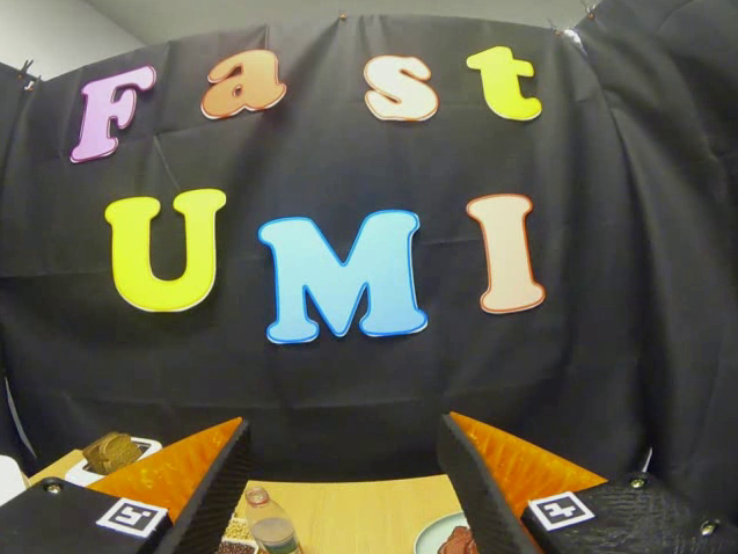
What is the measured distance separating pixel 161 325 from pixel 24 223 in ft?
1.73

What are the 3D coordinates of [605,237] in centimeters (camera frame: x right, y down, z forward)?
(60.1, -10.8, 80.5)

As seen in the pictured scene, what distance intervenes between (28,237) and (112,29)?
2.17m

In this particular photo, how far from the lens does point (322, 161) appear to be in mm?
829

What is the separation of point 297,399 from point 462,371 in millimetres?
376

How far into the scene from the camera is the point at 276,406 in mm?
784

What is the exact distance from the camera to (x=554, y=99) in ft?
2.88

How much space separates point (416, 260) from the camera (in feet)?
2.69

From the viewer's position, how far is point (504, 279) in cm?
82.1

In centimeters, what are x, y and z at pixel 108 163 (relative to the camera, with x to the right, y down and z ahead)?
(-68.5, -33.7, 76.9)

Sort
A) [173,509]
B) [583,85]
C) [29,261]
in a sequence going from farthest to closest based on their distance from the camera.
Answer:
[583,85], [29,261], [173,509]

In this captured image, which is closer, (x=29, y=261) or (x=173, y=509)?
(x=173, y=509)

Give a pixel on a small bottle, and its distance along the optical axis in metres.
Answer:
[273, 531], 0.375 metres

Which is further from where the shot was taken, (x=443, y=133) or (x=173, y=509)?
(x=443, y=133)

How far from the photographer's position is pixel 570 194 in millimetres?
845

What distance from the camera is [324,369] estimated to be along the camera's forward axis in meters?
0.80

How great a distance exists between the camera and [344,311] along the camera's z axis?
2.636 feet

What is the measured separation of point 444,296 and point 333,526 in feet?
1.92
